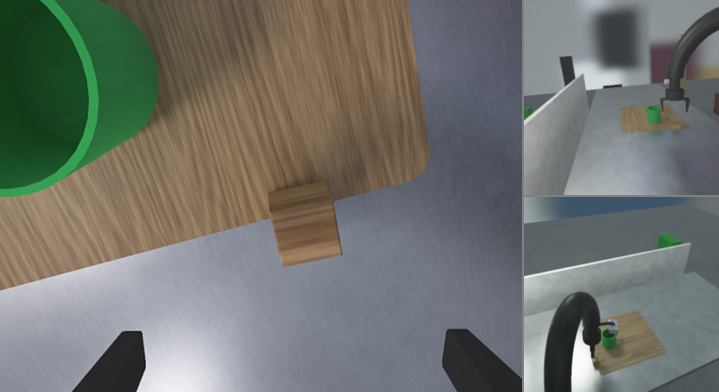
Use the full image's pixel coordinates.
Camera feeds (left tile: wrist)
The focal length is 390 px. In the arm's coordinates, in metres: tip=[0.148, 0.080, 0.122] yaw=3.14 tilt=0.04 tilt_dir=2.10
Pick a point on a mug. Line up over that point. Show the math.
Mug: at (60, 88)
Going straight down, the gripper lands at: (281, 254)
Gap right in the picture: about -0.110 m
Gap up in the picture: about 0.083 m
Picture right, in the arm's axes = (cos(yaw), sin(yaw)) = (cos(3.14), sin(3.14)) = (-1.000, 0.002)
Picture up, in the arm's axes = (-sin(yaw), cos(yaw)) = (-0.002, -1.000)
Move = gap right * picture right + gap up * picture up = -0.110 * (-1.000, 0.002) + 0.083 * (-0.002, -1.000) = (0.110, -0.083) m
Target = tip + move = (0.148, 0.080) + (0.110, -0.083) = (0.258, -0.003) m
Distance to move = sqrt(0.110^2 + (-0.083)^2) = 0.138 m
Lined up before moving (within 0.02 m)? 0.138 >= 0.02, so no
